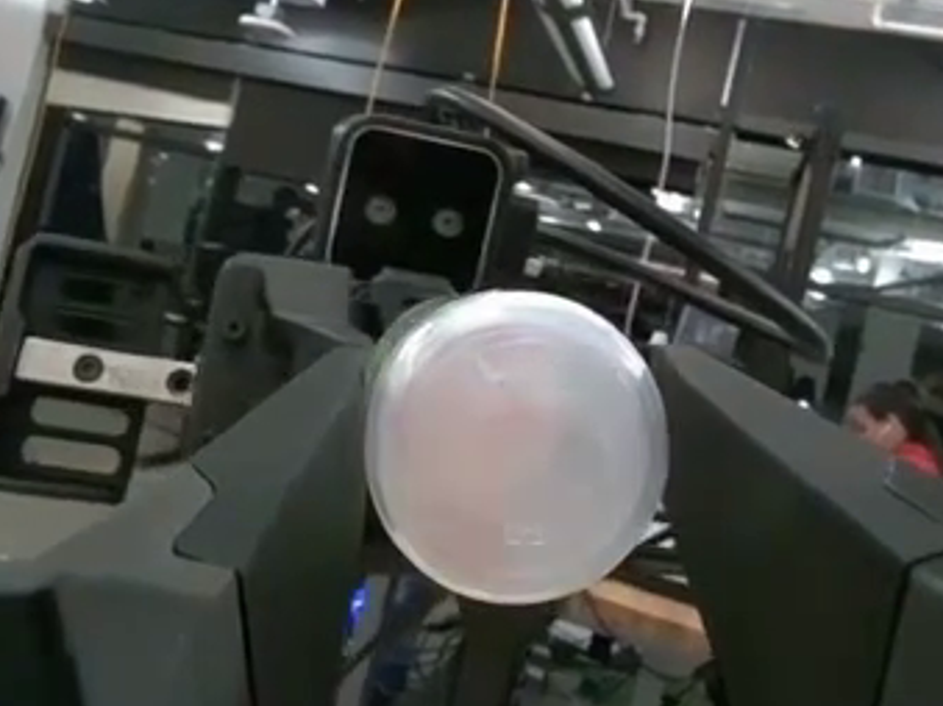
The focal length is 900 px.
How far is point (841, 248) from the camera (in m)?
4.267
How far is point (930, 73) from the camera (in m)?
4.267
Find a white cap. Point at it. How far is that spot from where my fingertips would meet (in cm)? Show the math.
Where the fingertips would meet: pixel (506, 388), depth ≈ 11.0 cm
White cap: pixel (516, 421), depth ≈ 9.7 cm
Ahead = object depth - fingertip depth = 9.7 - 11.0 = -1.3 cm
Right of the fingertips ≈ 0.0 cm
Down from the fingertips ≈ 0.1 cm
Total distance = √(ahead² + right² + down²) = √((-1.3)² + 0.0² + 0.1²) = 1.3 cm
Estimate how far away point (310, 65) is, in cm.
511.9
